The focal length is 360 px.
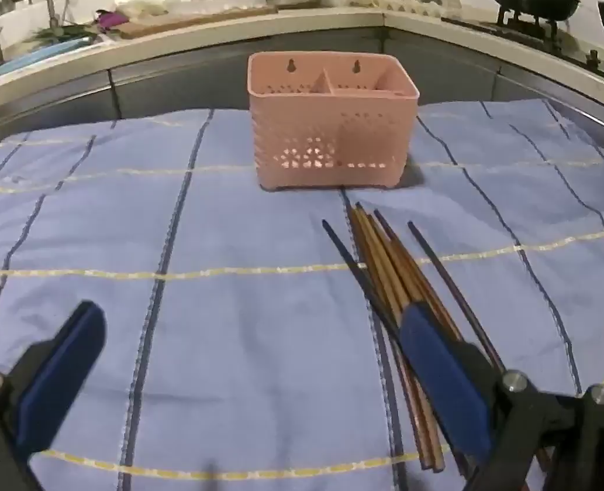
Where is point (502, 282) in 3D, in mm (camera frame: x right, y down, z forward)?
(177, 36, 282)

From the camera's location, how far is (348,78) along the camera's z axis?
374mm

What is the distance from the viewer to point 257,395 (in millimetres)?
213

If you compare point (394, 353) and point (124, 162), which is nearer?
point (394, 353)

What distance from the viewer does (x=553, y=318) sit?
0.25 m

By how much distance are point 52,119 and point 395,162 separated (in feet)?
2.08

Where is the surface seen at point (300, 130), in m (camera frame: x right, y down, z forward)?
(0.000, -0.105, 0.322)

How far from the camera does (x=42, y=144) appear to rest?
17.08 inches

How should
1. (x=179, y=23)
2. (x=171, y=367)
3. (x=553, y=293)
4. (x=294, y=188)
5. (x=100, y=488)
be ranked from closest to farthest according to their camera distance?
(x=100, y=488) < (x=171, y=367) < (x=553, y=293) < (x=294, y=188) < (x=179, y=23)

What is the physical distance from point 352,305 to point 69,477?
0.23 m

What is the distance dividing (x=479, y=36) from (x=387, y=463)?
0.85 m

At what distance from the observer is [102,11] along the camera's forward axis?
0.76 m

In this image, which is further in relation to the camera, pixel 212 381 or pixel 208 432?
pixel 212 381

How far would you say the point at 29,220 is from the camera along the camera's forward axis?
0.30 m

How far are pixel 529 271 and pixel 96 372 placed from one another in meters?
0.37

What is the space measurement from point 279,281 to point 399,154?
7.10 inches

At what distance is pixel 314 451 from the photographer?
190 mm

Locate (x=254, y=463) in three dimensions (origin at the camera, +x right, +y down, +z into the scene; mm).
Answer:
(-23, 128, 182)

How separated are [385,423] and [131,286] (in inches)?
8.36

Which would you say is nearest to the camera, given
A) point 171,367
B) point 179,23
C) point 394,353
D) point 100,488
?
point 100,488

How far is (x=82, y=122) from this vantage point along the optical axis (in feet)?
1.94

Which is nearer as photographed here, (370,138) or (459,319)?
(459,319)

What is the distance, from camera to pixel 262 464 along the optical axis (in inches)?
7.18
